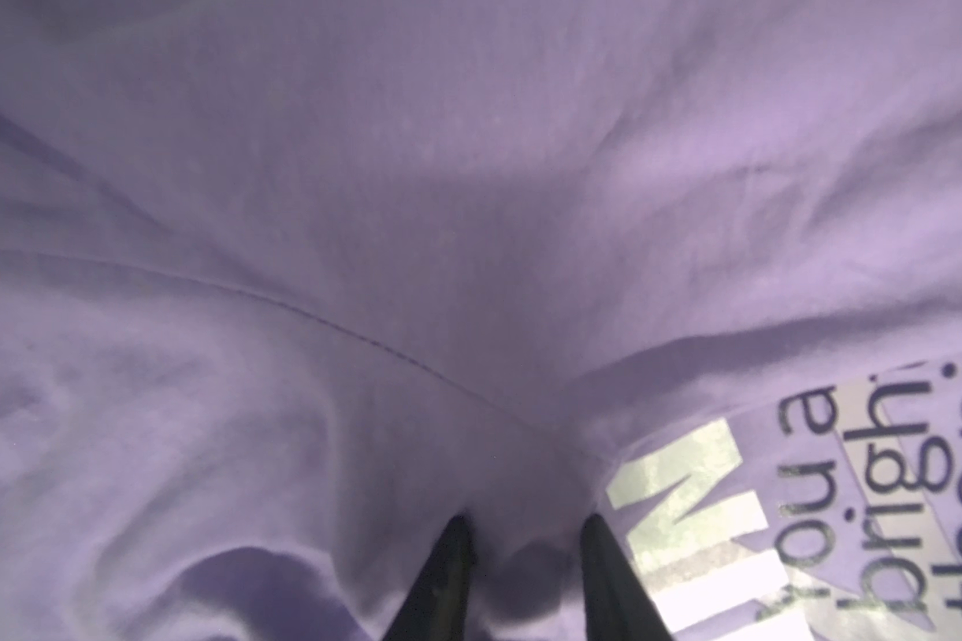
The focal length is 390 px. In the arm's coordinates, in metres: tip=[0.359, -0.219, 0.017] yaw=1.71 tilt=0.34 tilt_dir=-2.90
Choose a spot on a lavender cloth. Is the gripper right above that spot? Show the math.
Lavender cloth: pixel (393, 238)
Spot straight below the gripper: (519, 541)
Offset right in the picture ≈ -0.028 m
Offset up in the picture ≈ 0.068 m
Picture right, in the arm's axes = (cos(yaw), sin(yaw)) = (cos(1.71), sin(1.71)) = (-0.139, 0.990)
Picture up, in the arm's axes = (-sin(yaw), cos(yaw)) = (-0.990, -0.139)
Move = offset right * picture right + offset up * picture up = -0.028 * (-0.139, 0.990) + 0.068 * (-0.990, -0.139) = (-0.063, -0.037) m
Target = tip + move = (0.359, -0.219) + (-0.063, -0.037) = (0.296, -0.256) m
Distance to move = sqrt((-0.063)^2 + (-0.037)^2) = 0.073 m
Lined up (within 0.02 m)? 0.073 >= 0.02, so no
